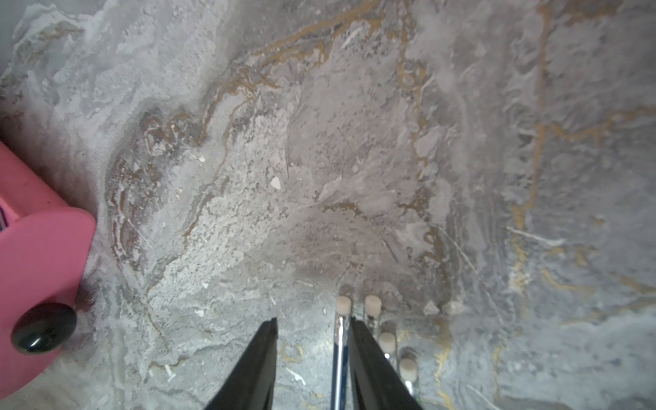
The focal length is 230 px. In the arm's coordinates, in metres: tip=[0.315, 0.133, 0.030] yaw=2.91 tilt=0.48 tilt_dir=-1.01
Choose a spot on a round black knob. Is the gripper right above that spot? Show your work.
Round black knob: at (44, 328)
Where the gripper would land: (329, 307)
Offset right in the picture: about -0.191 m
Offset up in the picture: about -0.038 m
Picture right, in the arm's axes = (cos(yaw), sin(yaw)) = (cos(2.91), sin(2.91)) = (-0.973, 0.230)
Picture up, in the arm's axes = (-sin(yaw), cos(yaw)) = (-0.230, -0.973)
Move = offset right * picture right + offset up * picture up = -0.191 * (-0.973, 0.230) + (-0.038) * (-0.230, -0.973) = (0.195, -0.007) m
New position = tip + move = (0.315, 0.133) + (0.195, -0.007) = (0.510, 0.126) m
Length of the move = sqrt(0.195^2 + (-0.007)^2) = 0.195 m
Lined up (within 0.02 m)? 0.195 >= 0.02, so no
